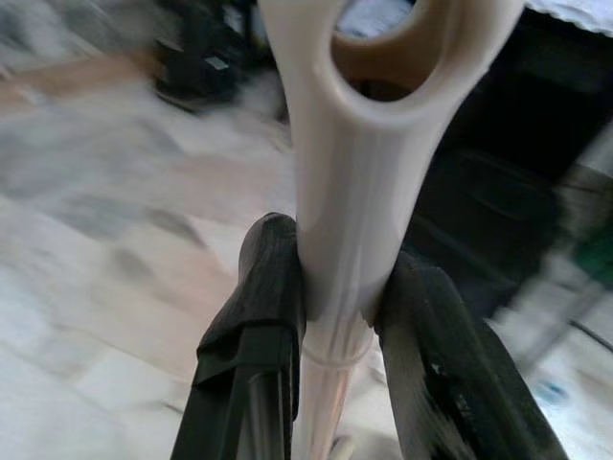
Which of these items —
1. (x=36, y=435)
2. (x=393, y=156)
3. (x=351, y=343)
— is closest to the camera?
(x=393, y=156)

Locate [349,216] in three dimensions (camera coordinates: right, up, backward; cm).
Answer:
(0.7, 0.2, -6.8)

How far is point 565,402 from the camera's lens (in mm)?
927

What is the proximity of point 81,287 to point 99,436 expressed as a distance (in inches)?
13.52

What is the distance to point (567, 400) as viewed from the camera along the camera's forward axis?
3.055ft

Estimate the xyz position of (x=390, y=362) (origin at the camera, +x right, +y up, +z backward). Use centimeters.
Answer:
(1.7, -2.8, -8.3)

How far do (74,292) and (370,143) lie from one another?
1.051 m

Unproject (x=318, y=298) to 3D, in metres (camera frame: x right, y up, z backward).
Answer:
(0.002, -0.015, -0.084)

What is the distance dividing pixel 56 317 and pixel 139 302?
174mm

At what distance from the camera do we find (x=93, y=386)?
82.1 centimetres

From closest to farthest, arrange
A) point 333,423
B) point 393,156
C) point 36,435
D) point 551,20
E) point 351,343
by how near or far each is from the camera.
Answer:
point 393,156, point 351,343, point 333,423, point 36,435, point 551,20

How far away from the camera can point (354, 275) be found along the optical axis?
77 millimetres

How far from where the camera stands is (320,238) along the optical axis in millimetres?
74

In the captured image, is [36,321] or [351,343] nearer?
[351,343]

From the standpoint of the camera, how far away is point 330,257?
0.248ft

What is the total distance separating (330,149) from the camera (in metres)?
0.062

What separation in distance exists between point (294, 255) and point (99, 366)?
92.6 cm

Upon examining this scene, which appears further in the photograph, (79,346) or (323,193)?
(79,346)

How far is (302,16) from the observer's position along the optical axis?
57 millimetres

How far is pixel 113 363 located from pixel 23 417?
178 millimetres

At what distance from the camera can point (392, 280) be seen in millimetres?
80

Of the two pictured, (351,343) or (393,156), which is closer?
(393,156)
